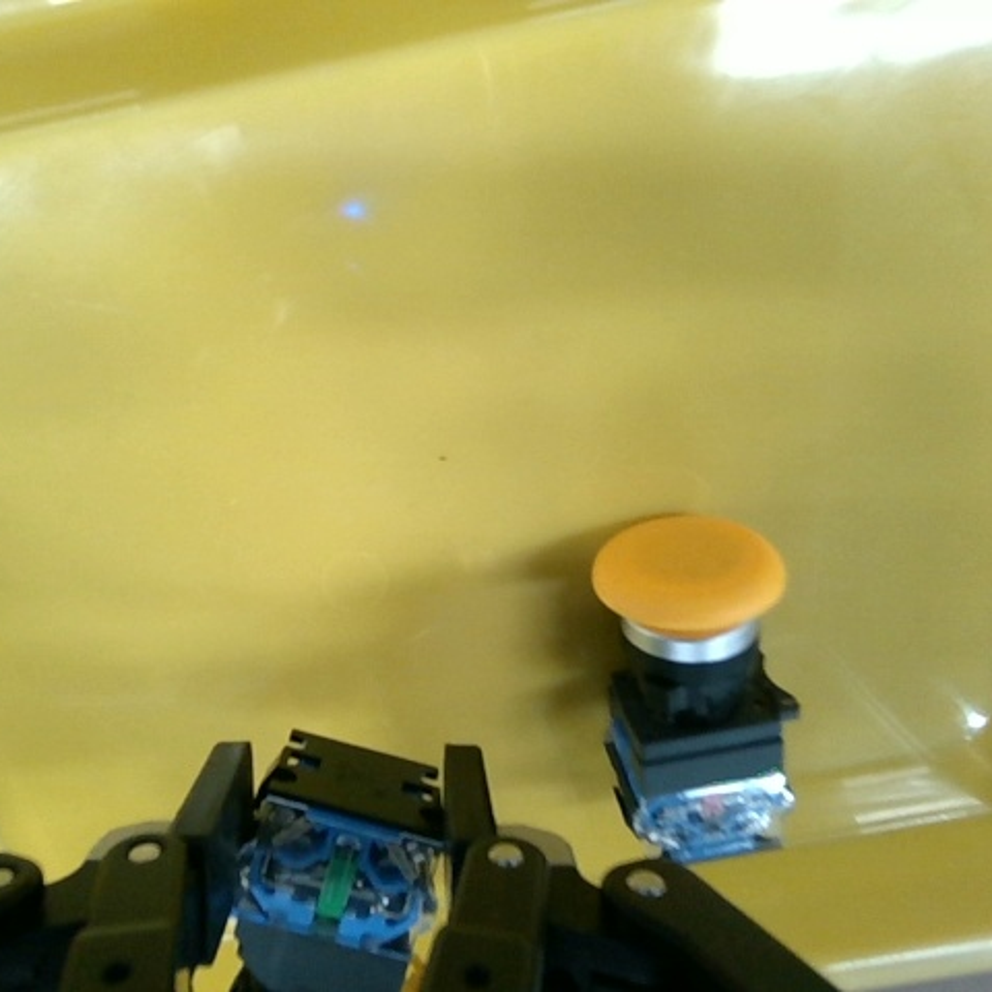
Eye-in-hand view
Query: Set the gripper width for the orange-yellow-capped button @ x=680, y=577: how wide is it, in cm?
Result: About 3.9 cm.
